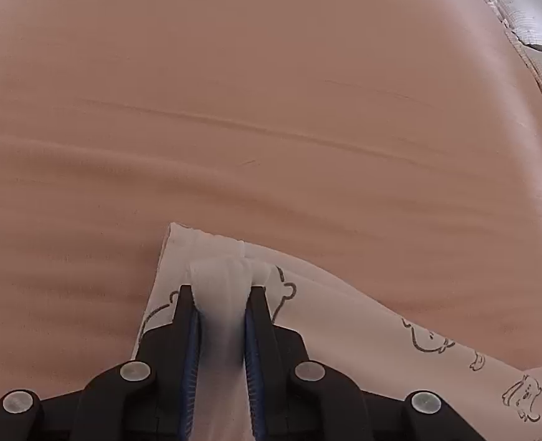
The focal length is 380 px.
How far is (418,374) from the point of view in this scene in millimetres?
179

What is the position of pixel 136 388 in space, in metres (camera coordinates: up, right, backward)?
(-0.036, -0.027, -0.072)

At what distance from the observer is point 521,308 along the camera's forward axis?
272 millimetres

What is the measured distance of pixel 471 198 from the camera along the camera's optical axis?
11.48 inches

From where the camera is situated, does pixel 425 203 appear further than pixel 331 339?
Yes

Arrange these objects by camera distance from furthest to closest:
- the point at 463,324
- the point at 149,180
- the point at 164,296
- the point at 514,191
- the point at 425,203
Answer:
1. the point at 514,191
2. the point at 425,203
3. the point at 463,324
4. the point at 149,180
5. the point at 164,296

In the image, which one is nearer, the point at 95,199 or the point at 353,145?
the point at 95,199

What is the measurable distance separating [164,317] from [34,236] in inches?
2.83

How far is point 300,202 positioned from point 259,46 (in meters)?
0.123

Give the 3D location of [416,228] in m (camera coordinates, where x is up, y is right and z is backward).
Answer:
(-0.006, 0.100, -0.249)

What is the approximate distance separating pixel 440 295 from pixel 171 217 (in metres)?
0.179

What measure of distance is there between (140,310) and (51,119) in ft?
0.364

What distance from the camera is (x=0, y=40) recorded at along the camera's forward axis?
17.5 centimetres

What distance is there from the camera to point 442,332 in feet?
0.741

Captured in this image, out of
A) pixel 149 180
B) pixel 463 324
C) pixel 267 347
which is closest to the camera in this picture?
pixel 267 347

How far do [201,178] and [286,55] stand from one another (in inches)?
5.10

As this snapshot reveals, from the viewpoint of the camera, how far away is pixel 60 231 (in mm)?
157

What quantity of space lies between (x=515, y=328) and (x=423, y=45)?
0.298m

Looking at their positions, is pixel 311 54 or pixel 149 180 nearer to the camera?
pixel 149 180

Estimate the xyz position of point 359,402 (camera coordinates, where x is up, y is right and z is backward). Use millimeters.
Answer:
(-38, 19, -73)

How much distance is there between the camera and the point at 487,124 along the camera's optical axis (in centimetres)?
36.0

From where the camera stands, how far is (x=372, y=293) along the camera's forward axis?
0.702 ft

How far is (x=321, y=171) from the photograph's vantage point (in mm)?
233
